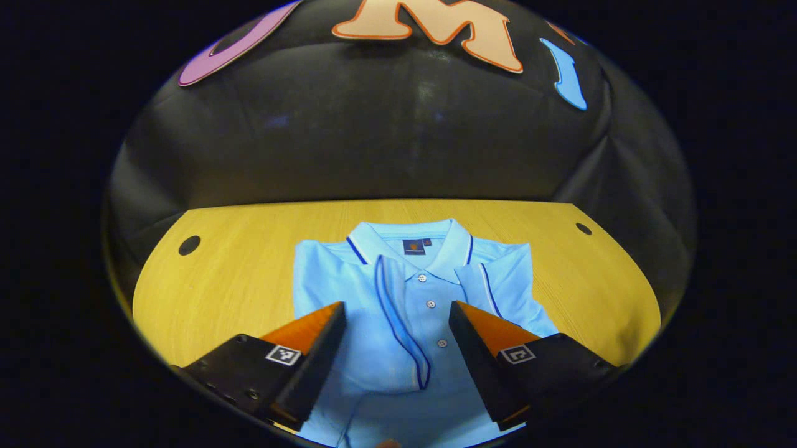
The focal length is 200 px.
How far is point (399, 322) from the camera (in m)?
0.14
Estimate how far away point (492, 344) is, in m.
0.08
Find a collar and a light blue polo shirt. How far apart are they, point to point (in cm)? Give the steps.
Collar: at (369, 234), depth ≈ 24.7 cm
Light blue polo shirt: at (388, 371), depth ≈ 10.9 cm
Offset across the image ≈ 11.3 cm
Depth offset = 24.7 - 10.9 = 13.8 cm
Distance = √(offset across the image² + depth offset²) = √(11.3² + 13.8²) = 17.8 cm
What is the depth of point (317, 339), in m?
0.09
